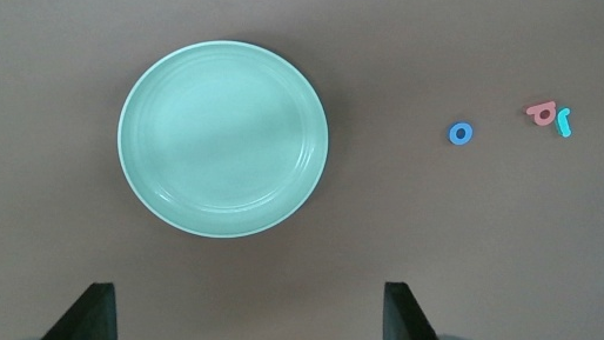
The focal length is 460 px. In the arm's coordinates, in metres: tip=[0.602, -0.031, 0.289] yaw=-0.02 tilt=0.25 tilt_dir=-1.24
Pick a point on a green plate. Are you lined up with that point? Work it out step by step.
Green plate: pixel (222, 138)
Going straight down, the gripper lands at: (242, 91)
Offset right in the picture ~ -0.022 m
Offset up in the picture ~ -0.046 m
Picture right, in the arm's axes = (cos(yaw), sin(yaw)) = (cos(-0.02), sin(-0.02)) = (1.000, -0.020)
Picture up, in the arm's axes = (-sin(yaw), cos(yaw)) = (0.020, 1.000)
Move = offset right * picture right + offset up * picture up = -0.022 * (1.000, -0.020) + (-0.046) * (0.020, 1.000) = (-0.023, -0.046) m
Target = tip + move = (0.602, -0.031) + (-0.023, -0.046) = (0.579, -0.077) m
Distance to move = sqrt((-0.023)**2 + (-0.046)**2) = 0.051 m
Lined up (within 0.02 m)? 0.051 >= 0.02, so no
